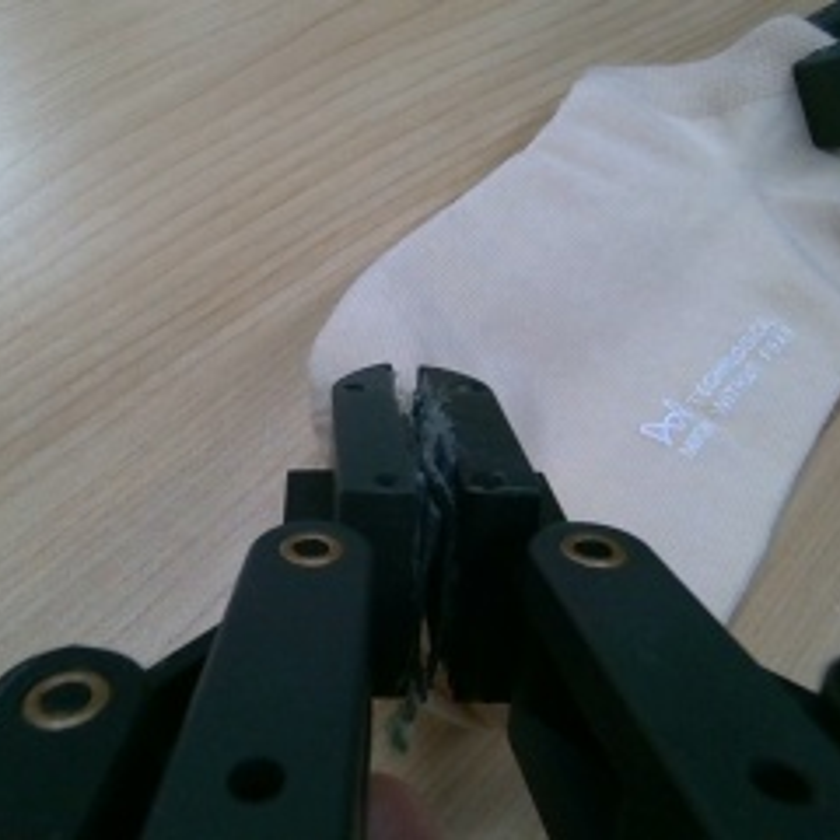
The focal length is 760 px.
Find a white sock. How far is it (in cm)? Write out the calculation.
Position in the image: (659, 281)
Edge pixels: (490, 176), (839, 396)
Size in pixels = sqrt((839 - 490)^2 + (396 - 176)^2) = 413 px
Physical size: about 9.0 cm
Distance from the camera = focal length * physical size / size in pixels = 760 * 9.0 / 413 = 16.6 cm
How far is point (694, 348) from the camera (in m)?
0.164
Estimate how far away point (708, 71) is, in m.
0.195
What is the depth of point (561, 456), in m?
0.138
